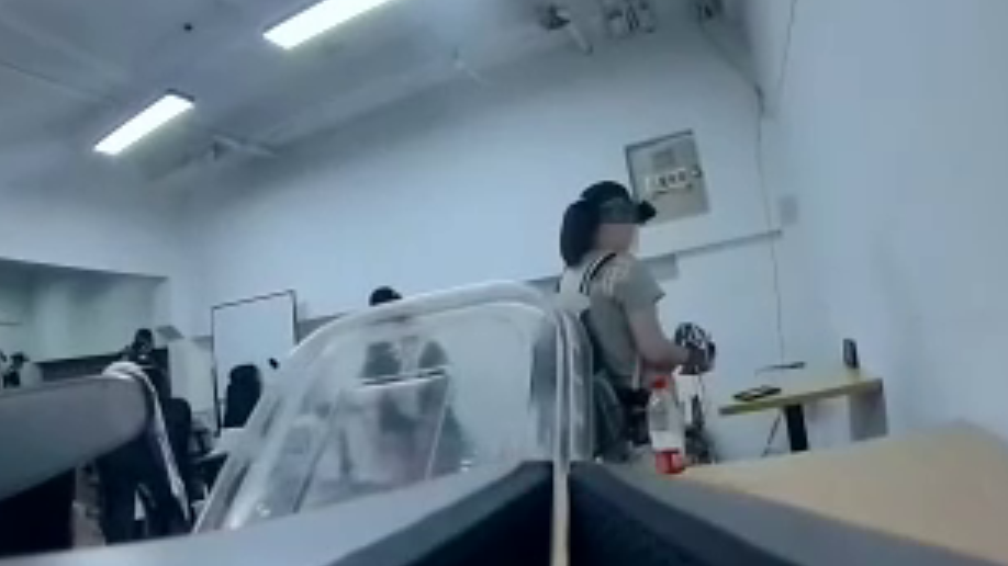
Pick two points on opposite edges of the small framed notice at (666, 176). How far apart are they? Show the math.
Physical span ~ 52.8 cm
Edges: (658, 138), (675, 219)
Apparent span = sqrt((675 - 658)**2 + (219 - 138)**2) = 83 px
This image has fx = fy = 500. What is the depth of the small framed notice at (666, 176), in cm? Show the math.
Distance = focal length * physical span / apparent span = 500 * 52.8 / 83 = 318.1 cm
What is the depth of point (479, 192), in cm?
347.6
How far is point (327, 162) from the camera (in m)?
3.930
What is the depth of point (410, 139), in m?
3.708
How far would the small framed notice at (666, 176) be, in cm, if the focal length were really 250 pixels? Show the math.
Distance = focal length * physical span / apparent span = 250 * 52.8 / 83 = 159.0 cm
